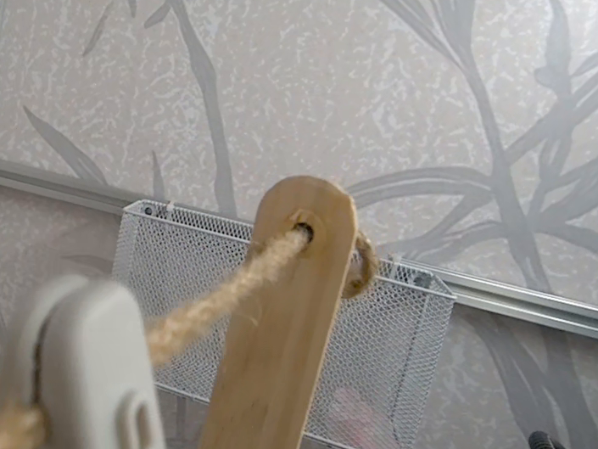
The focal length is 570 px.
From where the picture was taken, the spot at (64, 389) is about 6.4 centimeters away.
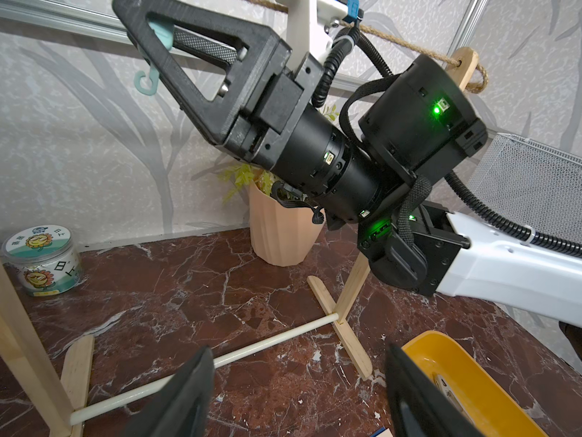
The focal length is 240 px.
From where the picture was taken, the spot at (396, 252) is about 18.5 centimeters away.
